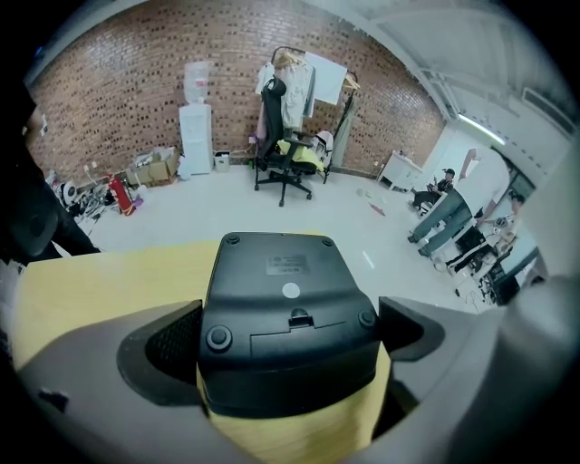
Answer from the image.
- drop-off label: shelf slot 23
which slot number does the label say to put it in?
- slot 23
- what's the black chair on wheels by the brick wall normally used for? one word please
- sitting
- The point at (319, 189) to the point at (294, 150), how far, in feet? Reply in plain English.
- A straight line from the point at (319, 189) to the point at (294, 150) would be 2.8 ft long.
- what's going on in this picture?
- a gripper is holding or reaching around a black plastic device lying upside down on a yellow tabletop, in a room with a brick wall and a few people.
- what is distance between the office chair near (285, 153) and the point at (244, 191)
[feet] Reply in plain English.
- The Euclidean distance from the office chair near (285, 153) to the point at (244, 191) measures 2.1 ft.
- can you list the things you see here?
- there's a black plastic device, a yellow table, gripper jaws, a wheeled chair, hanging clothes, a white cabinet, cardboard boxes and some people.
